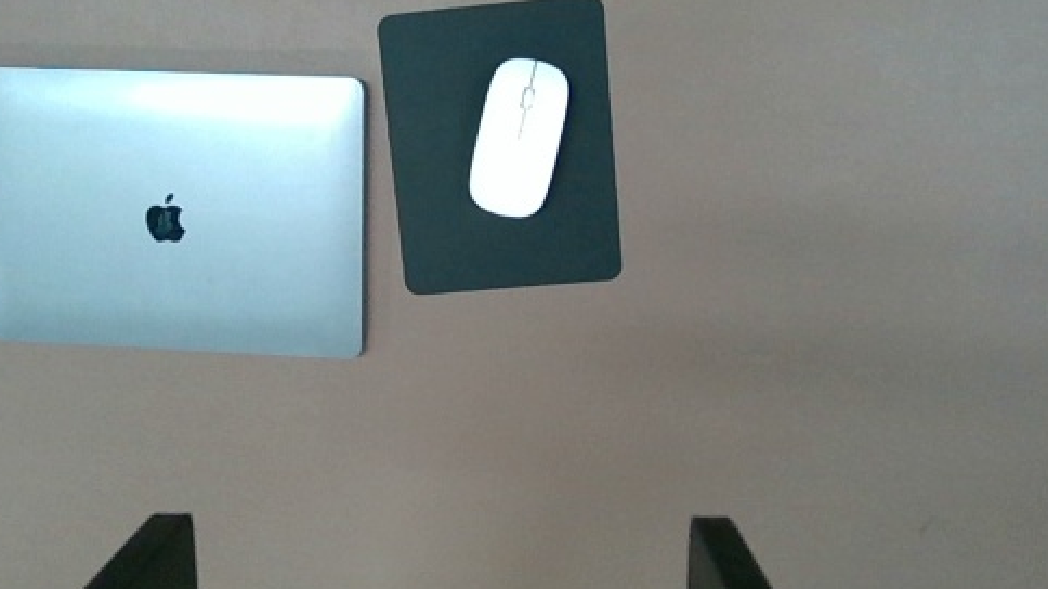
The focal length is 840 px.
is the white mouse over 1 in wide
Reply YES or NO.
YES

how far between the silver laptop at (x=163, y=211) and the white mouse at (x=527, y=94)
In inches, please. Roughly is fine. Reply in plain English.
As the crow flies, the silver laptop at (x=163, y=211) to the white mouse at (x=527, y=94) is 11 in.

Estimate the physical length of the white mouse from the picture. In inches, please. Roughly is fine. Reply in plain English.
From one end to the other, the white mouse is roughly 4 in.

